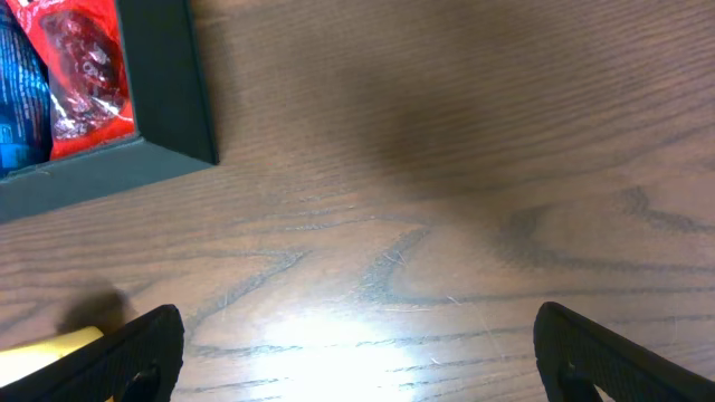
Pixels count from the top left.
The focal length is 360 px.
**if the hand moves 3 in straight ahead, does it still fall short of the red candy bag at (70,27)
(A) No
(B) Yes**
B

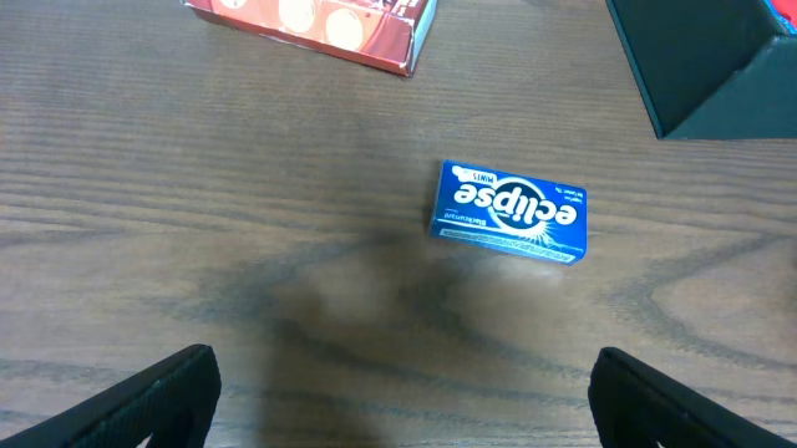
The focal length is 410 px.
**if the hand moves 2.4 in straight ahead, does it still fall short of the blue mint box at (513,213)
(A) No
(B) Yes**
B

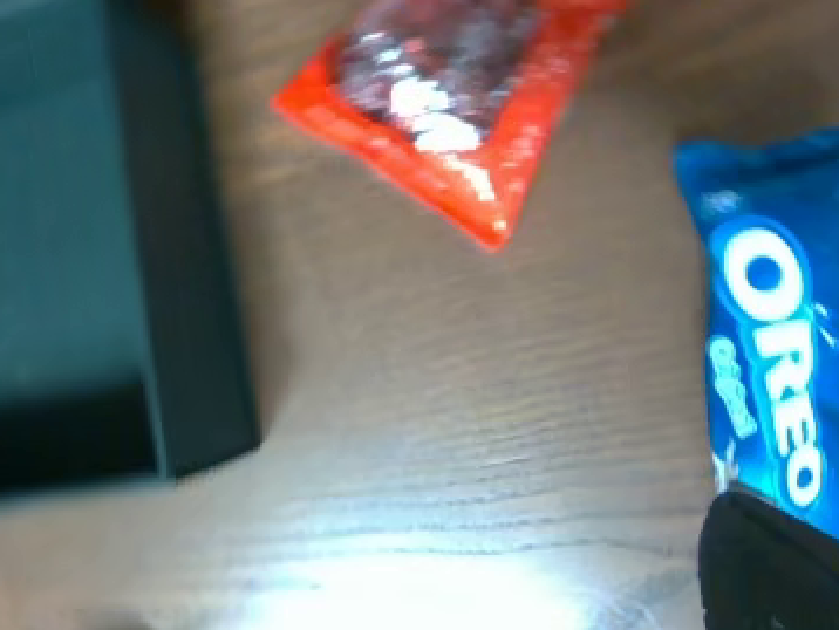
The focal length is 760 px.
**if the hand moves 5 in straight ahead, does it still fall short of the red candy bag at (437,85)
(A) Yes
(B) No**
A

